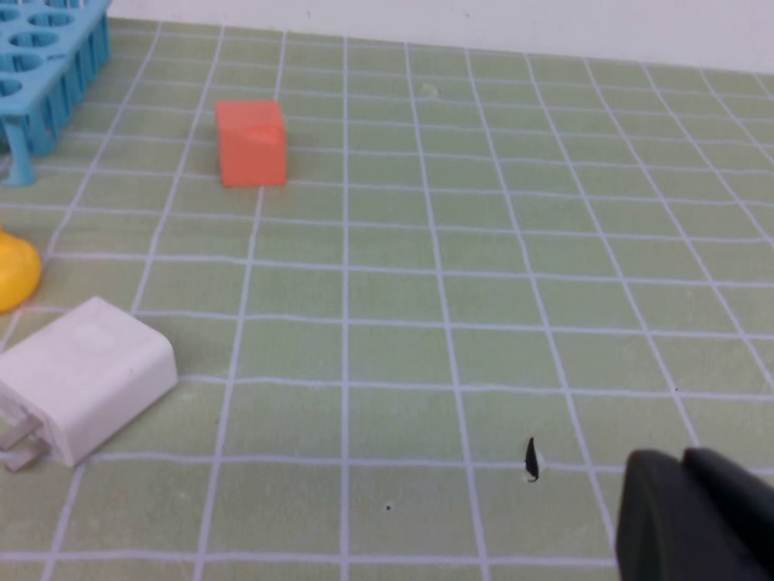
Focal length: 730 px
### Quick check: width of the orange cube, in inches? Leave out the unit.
1.4

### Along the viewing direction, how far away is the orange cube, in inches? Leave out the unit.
16.3

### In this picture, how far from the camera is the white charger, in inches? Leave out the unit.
10.7

